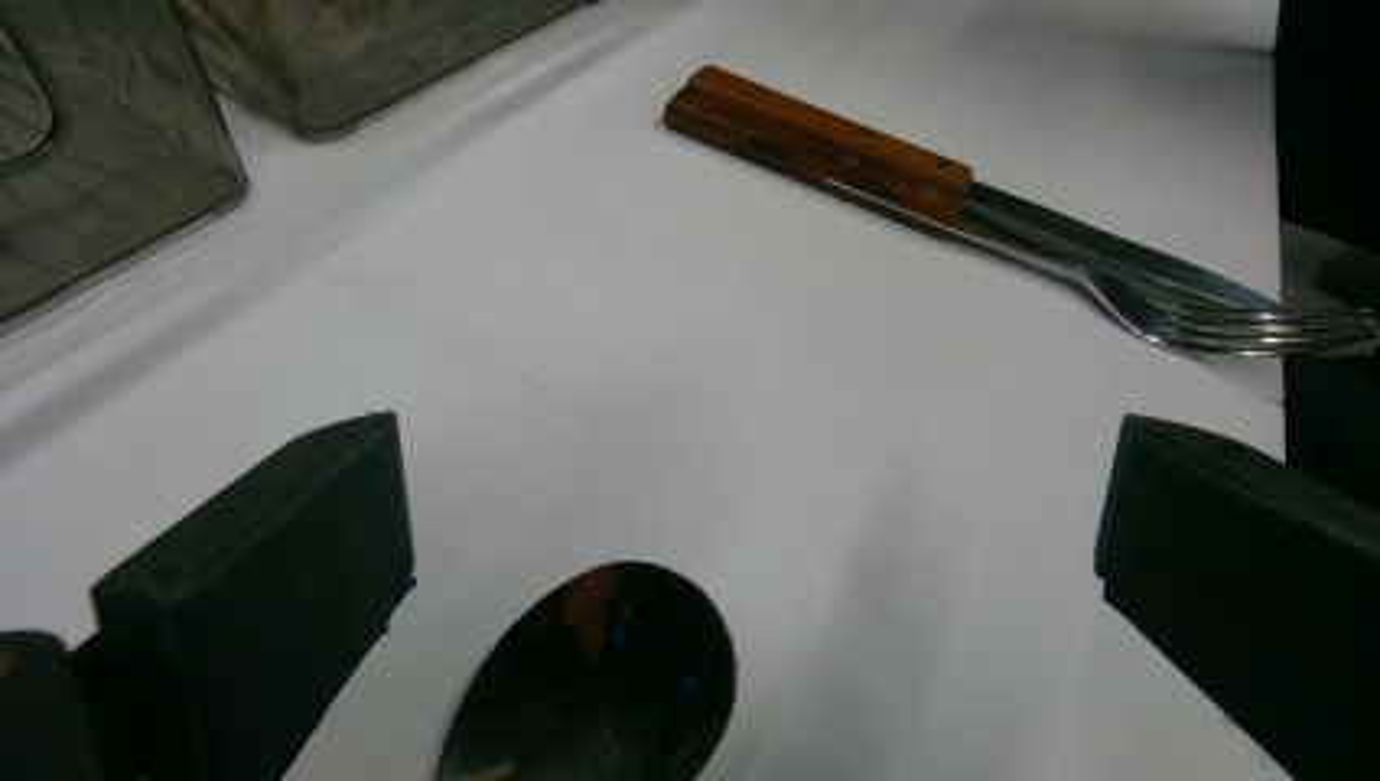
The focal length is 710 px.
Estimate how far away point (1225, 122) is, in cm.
28.9
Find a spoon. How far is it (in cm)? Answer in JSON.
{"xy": [593, 685], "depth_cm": 10.6}
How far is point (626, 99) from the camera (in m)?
0.243
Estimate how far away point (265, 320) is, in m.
0.163
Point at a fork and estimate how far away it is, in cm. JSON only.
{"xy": [1209, 310], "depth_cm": 19.6}
